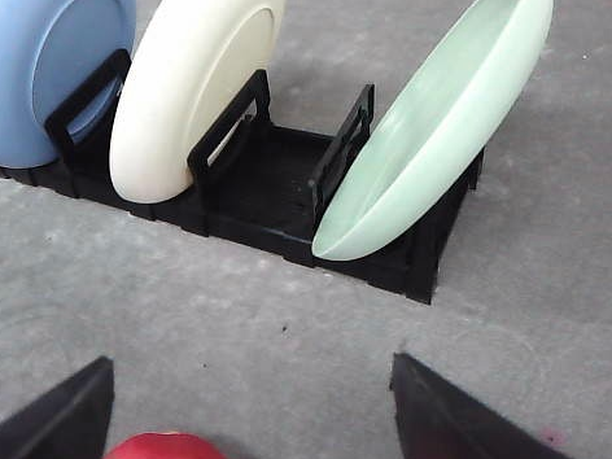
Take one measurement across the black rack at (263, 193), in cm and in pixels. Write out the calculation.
Physical size ≈ 12.9 cm
Opposite edges: (213, 234), (262, 70)
Size in pixels = √((262 − 213)² + (234 − 70)²) = 171 px
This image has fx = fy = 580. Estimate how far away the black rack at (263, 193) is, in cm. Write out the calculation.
Distance = focal length × physical size / size in pixels = 580 × 12.9 / 171 = 43.8 cm
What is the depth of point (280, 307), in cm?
39.0
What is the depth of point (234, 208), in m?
0.45
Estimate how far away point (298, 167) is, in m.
0.47
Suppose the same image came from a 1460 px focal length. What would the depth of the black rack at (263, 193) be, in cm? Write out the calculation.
Distance = focal length × physical size / size in pixels = 1460 × 12.9 / 171 = 110.1 cm
